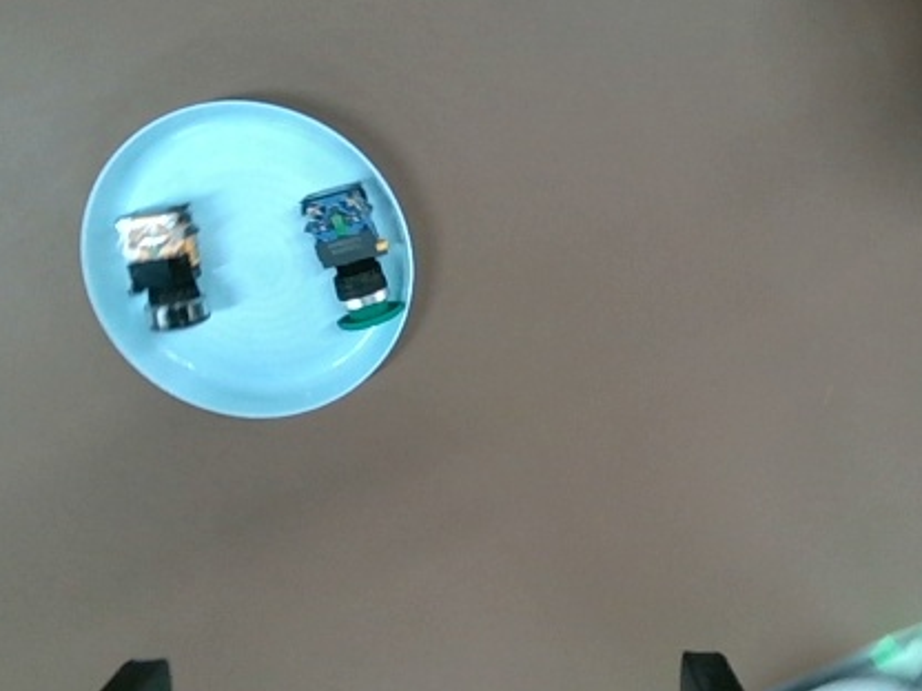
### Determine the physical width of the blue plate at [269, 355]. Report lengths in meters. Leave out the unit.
0.185

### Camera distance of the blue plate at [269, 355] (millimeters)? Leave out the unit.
522

